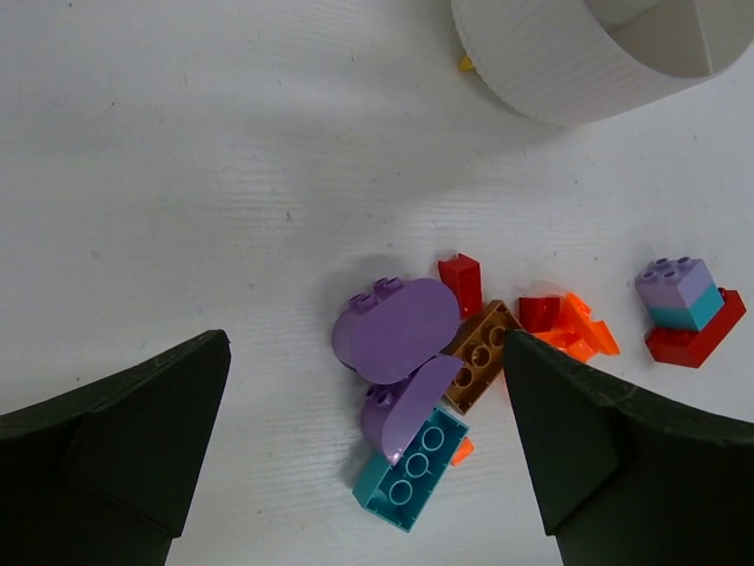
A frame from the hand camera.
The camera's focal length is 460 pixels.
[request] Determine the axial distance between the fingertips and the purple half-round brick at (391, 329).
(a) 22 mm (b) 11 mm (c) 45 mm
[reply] c
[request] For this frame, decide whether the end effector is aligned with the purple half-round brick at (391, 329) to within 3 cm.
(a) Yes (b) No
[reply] b
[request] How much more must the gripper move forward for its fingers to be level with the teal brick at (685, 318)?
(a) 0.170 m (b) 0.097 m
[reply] b
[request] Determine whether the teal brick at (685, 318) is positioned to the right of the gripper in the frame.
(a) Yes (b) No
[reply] a
